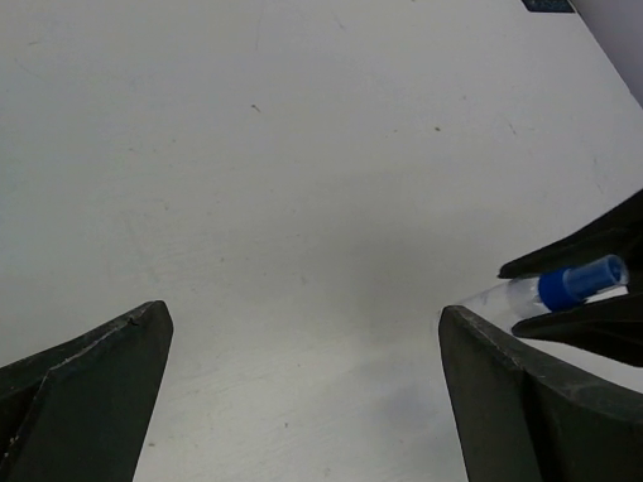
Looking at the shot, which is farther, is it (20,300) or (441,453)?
(441,453)

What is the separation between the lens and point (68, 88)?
1.385 ft

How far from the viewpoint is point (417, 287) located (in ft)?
1.491

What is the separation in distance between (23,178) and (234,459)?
263 mm

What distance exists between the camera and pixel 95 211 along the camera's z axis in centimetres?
38.3

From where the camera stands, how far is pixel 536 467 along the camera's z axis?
0.081m

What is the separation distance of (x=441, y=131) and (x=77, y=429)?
1.701 ft

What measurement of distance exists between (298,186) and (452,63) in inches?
11.54

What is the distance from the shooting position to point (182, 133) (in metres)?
0.440

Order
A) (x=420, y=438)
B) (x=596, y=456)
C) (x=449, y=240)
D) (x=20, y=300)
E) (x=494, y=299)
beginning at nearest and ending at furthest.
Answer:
(x=596, y=456) → (x=494, y=299) → (x=20, y=300) → (x=420, y=438) → (x=449, y=240)

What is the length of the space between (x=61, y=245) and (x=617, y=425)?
14.97 inches

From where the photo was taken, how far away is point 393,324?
42.9cm

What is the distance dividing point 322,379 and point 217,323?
93 mm

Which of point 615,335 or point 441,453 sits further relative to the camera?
point 441,453

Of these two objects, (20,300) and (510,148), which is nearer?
(20,300)

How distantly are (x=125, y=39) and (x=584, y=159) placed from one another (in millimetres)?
543

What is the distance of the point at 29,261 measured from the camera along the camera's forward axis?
35.1 centimetres

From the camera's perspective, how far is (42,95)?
1.348 ft

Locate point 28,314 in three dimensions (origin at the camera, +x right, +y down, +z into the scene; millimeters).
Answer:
(-201, 51, 335)

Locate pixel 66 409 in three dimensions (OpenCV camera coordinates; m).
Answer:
(-0.048, 0.032, 0.092)

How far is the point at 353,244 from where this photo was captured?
45.1 centimetres

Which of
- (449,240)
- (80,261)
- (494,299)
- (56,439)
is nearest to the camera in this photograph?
(56,439)

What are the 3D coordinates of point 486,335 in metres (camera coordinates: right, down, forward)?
(0.039, 0.022, 0.115)
